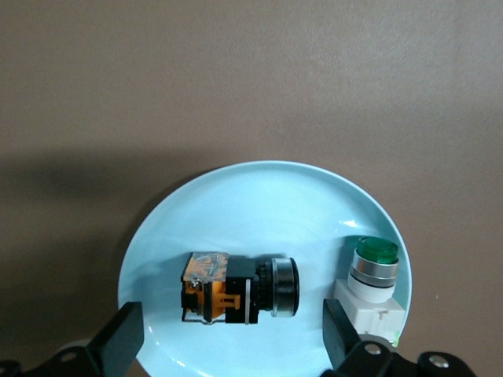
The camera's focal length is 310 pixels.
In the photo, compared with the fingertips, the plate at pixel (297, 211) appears higher.
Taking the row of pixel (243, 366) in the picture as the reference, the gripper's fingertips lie above it.
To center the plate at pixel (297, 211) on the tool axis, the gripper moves 38 millimetres right and 47 millimetres up.
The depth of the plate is 194 millimetres.
